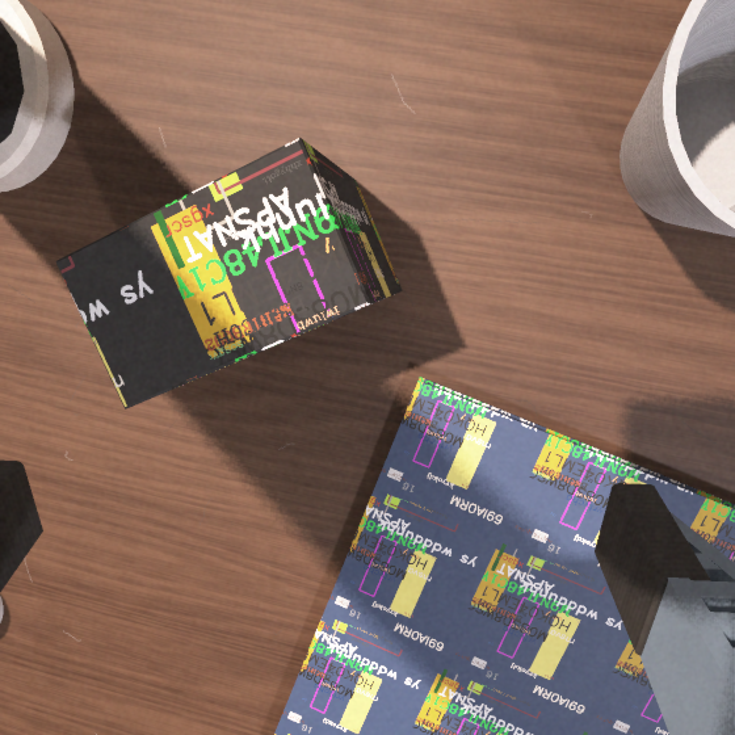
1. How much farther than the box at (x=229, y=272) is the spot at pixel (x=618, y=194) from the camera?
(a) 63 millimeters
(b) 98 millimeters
a
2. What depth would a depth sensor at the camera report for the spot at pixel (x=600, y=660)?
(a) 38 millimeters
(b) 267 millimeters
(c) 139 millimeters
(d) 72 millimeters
b
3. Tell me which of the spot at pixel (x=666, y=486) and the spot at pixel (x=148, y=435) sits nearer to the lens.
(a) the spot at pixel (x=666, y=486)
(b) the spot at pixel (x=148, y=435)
a
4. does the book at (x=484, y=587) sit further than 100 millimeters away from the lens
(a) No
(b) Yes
b
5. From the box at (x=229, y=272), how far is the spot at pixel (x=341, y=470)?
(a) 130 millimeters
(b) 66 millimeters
a
